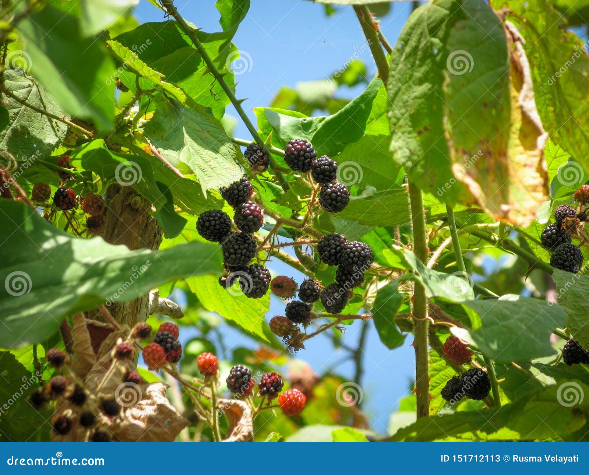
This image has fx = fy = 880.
the ripe black blackberry at pixel 567,258 how wide
[centimetres]
1.7

If you stretched a string from the cluster of blackberries at pixel 237,239 straight to the thorny stem at pixel 419,305, how long would it be? [centimetres]
11.3

